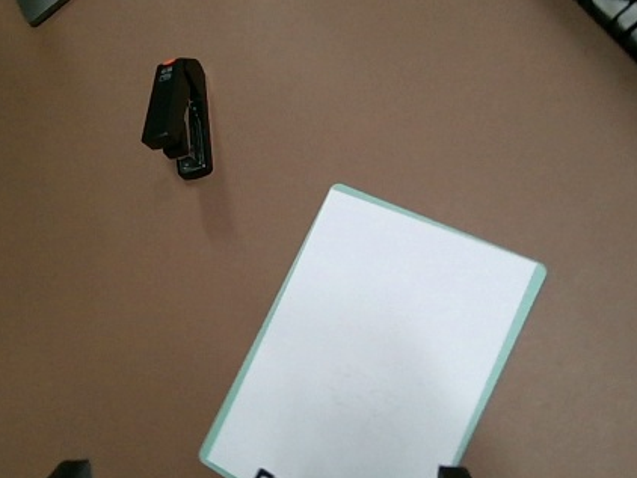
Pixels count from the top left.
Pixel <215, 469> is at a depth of 559 mm.
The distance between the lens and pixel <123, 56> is 729 mm.
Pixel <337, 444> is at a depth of 531 mm.
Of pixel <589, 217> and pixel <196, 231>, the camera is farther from pixel <196, 231>.
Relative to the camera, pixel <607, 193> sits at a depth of 526 mm.
